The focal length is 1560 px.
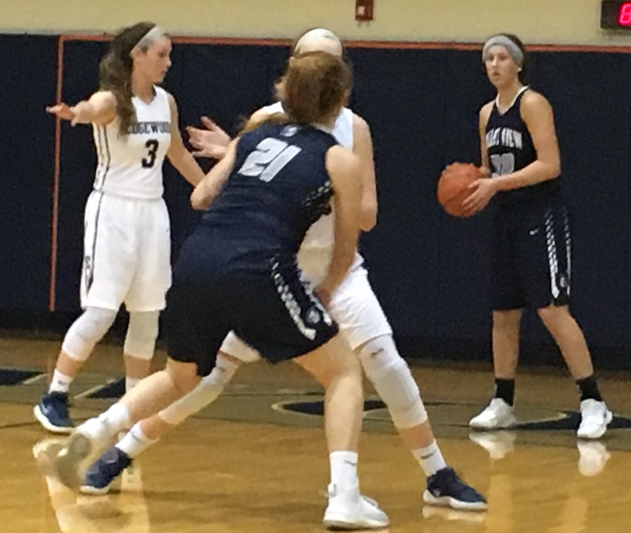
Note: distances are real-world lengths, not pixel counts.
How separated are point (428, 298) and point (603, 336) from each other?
3.60 feet

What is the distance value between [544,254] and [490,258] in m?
1.27

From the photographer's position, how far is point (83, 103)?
596 cm

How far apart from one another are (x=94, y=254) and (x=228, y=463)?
1.05m

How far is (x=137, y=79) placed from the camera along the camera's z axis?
245 inches

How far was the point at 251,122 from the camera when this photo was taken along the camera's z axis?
492cm

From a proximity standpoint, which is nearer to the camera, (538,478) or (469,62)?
(538,478)

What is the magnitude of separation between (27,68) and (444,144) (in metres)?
2.88

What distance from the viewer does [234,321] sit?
463cm

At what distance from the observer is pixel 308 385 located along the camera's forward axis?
830cm

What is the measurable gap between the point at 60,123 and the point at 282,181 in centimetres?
597

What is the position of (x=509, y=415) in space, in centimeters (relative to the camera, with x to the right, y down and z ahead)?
(88, 68, 709)

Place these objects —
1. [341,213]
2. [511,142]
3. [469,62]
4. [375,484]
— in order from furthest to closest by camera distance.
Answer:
[469,62]
[511,142]
[375,484]
[341,213]

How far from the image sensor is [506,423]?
702 centimetres

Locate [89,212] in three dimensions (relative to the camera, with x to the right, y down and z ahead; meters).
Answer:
(-0.92, -0.22, 6.37)

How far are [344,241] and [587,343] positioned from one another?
4.92 meters

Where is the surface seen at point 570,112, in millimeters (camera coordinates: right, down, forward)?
(1521, -920, 9320)

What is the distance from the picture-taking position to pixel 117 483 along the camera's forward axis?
5.37 meters

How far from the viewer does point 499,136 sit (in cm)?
701

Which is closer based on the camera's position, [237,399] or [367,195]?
[367,195]

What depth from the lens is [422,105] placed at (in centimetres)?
962

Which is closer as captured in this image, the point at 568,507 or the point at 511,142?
the point at 568,507

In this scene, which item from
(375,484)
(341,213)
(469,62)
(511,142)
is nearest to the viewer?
(341,213)
